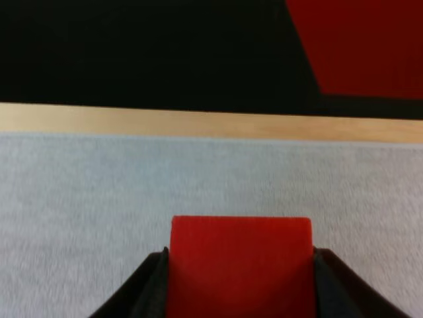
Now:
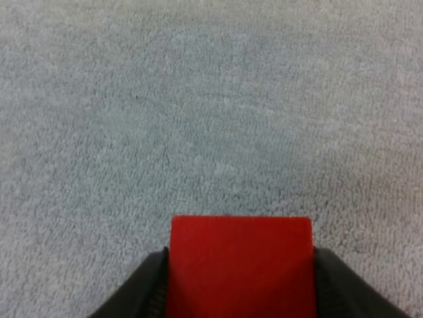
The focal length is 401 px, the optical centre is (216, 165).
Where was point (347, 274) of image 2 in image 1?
on the gripper
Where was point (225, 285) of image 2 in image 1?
moved
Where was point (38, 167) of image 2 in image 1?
out of view
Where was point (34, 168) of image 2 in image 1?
out of view
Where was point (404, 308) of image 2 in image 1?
out of view
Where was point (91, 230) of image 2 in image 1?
out of view
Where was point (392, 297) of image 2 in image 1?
out of view
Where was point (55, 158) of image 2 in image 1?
out of view
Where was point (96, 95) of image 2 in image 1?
out of view
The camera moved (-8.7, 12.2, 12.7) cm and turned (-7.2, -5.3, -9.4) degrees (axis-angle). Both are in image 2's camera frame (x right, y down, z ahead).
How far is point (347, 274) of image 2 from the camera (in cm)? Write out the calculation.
In image 1: it moves with the camera, so can't triangulate
Depth ≈ 8.9 cm
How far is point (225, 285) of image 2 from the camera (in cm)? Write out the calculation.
In image 1: it moved, so can't triangulate
Depth ≈ 10.3 cm
